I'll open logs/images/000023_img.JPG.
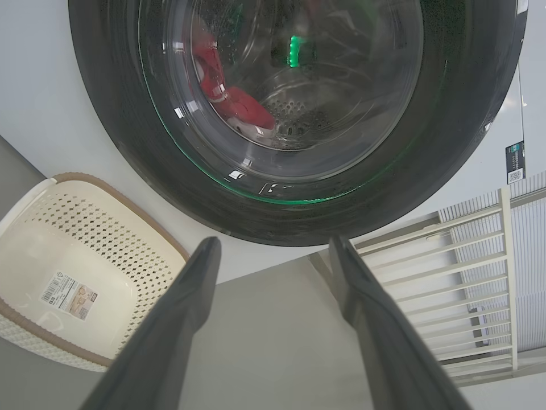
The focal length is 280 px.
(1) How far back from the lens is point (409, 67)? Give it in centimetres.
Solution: 33.3 cm
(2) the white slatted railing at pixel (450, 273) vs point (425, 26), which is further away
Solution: The white slatted railing at pixel (450, 273)
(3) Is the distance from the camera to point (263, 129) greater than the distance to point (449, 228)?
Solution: Nope
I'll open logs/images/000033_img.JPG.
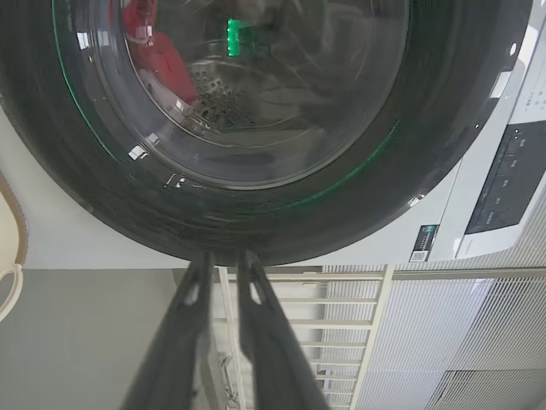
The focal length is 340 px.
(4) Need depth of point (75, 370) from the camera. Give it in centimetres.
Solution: 73.4 cm
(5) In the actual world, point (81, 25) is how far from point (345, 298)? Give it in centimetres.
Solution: 151.9 cm
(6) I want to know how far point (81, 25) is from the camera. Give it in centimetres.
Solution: 29.4 cm
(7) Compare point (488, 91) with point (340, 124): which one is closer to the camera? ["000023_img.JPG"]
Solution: Point (488, 91)
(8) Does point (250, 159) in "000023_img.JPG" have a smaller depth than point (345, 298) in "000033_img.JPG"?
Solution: Yep
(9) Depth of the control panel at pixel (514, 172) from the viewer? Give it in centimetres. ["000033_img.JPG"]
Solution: 44.2 cm
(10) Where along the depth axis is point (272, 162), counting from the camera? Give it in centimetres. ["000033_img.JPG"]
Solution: 41.2 cm
